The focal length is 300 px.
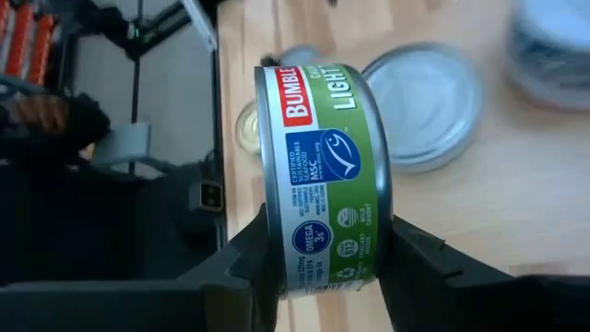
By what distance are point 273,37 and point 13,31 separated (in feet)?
11.786

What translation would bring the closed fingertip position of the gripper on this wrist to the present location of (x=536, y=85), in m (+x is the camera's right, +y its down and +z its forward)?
(0.130, -0.067, 0.066)

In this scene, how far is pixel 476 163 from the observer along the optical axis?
0.326m

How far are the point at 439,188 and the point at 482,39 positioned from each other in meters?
0.188

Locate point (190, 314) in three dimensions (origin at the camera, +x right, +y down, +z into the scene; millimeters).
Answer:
(-13, 18, 36)

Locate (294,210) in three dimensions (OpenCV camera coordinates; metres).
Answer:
(-0.001, 0.011, 0.078)

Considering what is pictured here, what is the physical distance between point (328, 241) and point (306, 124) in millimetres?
32

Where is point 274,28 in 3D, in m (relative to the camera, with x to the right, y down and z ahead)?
(-0.044, -0.250, 0.534)

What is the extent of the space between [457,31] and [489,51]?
0.048 metres

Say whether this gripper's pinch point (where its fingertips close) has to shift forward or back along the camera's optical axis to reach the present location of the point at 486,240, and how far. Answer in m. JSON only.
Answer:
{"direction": "forward", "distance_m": 0.195}

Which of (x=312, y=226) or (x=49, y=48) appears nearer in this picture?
(x=312, y=226)

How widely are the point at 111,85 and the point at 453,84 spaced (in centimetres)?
278.9

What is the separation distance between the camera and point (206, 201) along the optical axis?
1.520 ft

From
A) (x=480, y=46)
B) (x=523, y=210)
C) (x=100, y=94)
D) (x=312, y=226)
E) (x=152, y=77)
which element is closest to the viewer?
(x=312, y=226)

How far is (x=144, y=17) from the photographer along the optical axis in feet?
2.365

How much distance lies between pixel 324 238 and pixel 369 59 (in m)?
0.396

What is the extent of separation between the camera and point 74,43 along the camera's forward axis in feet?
10.004

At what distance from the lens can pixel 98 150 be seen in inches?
34.76

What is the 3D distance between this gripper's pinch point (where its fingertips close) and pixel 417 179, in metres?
0.276

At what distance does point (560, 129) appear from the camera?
0.968 feet

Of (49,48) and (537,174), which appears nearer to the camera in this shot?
(537,174)

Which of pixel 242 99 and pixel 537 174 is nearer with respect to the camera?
pixel 537 174

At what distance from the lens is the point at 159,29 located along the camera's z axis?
0.707 meters

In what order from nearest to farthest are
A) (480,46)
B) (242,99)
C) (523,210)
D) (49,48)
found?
(523,210) → (480,46) → (242,99) → (49,48)

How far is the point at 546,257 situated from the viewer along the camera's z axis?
278 millimetres

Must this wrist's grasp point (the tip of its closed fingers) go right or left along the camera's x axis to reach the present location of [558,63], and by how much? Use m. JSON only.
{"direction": "right", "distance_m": 0.123}

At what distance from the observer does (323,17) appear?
48.4 centimetres
